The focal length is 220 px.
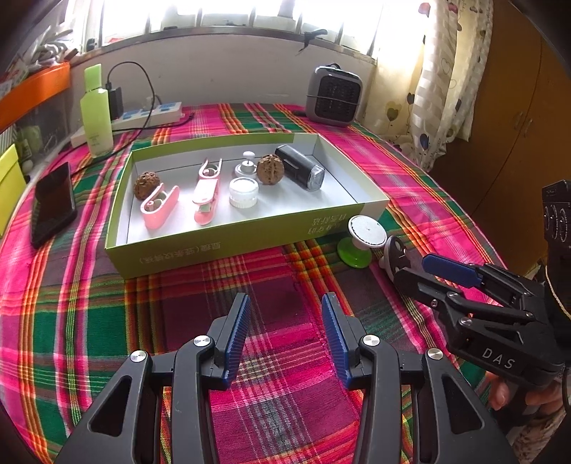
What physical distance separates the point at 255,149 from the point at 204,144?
65 millimetres

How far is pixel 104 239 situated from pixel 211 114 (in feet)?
1.148

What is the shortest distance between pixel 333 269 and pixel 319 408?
0.106m

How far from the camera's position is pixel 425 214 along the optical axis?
257 millimetres

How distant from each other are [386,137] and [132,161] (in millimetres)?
760

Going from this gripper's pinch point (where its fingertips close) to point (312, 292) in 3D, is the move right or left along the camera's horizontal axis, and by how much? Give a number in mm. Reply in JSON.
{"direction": "right", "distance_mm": 20}

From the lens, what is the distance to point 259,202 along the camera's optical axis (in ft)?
0.687

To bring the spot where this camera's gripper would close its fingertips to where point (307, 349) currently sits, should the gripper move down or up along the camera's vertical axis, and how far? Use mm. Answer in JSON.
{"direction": "down", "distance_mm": 33}

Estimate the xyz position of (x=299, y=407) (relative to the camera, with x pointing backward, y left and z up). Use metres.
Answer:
(-0.102, -0.008, -0.096)

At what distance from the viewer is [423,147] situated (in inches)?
19.87

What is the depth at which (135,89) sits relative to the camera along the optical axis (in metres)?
0.363

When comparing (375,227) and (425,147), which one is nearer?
(375,227)

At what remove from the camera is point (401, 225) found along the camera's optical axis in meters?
0.229

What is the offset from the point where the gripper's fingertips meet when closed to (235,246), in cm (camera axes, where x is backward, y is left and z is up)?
(-2.5, 3.6, 3.2)

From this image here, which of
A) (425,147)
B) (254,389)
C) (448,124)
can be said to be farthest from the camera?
(448,124)

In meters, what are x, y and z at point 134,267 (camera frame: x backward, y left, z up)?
(-0.126, 0.105, -0.017)

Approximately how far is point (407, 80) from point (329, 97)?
0.394 metres

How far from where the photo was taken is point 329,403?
0.105 m

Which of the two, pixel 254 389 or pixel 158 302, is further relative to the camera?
pixel 158 302

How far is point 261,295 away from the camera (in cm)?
14.8

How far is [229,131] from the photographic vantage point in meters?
0.321

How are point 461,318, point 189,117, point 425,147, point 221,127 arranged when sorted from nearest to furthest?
point 461,318 < point 221,127 < point 189,117 < point 425,147

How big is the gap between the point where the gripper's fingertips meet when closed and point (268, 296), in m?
0.021

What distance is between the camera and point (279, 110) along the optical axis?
45.0cm

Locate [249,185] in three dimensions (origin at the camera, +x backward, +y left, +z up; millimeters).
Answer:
(-196, 33, 53)

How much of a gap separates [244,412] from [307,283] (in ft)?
0.328

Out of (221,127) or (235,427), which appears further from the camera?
(221,127)
